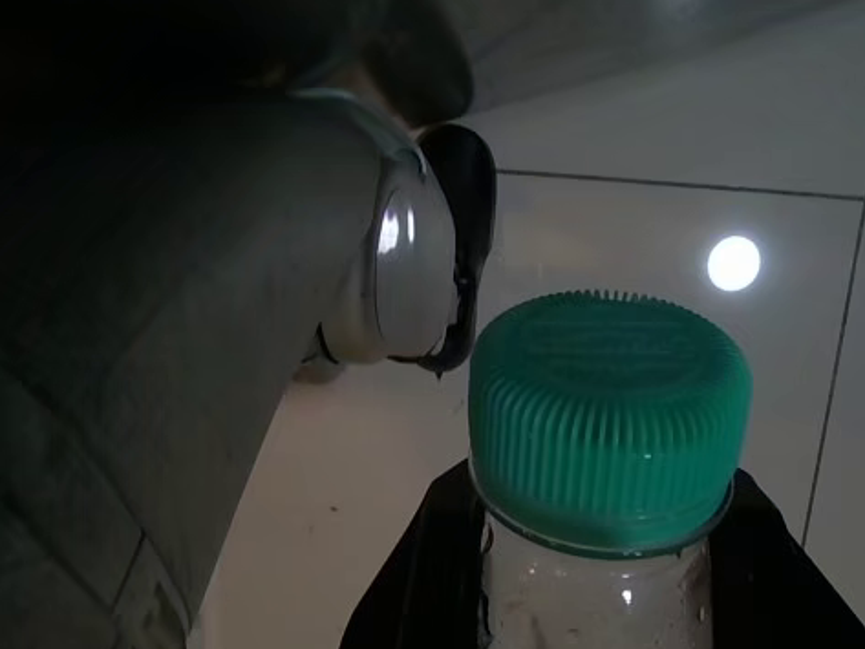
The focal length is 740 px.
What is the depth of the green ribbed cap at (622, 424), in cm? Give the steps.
Physical size ≈ 2.7 cm
Edges: (469, 413), (742, 434)
Size in the image = √((742 - 469)² + (434 - 413)²) = 274 px
Distance = focal length · physical size / size in the image = 740 · 2.7 / 274 = 7.3 cm
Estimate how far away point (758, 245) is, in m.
0.597
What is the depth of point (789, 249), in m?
0.596
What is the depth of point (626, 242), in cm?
60.6
